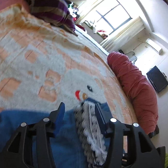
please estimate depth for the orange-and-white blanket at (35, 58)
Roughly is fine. 200 millimeters
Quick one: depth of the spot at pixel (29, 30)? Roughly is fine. 234 millimeters
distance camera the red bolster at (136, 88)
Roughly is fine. 650 millimeters
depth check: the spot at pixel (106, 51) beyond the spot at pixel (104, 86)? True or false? true
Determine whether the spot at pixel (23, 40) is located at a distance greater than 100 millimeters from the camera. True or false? true
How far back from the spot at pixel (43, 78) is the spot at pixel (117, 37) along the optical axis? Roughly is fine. 2235 millimeters
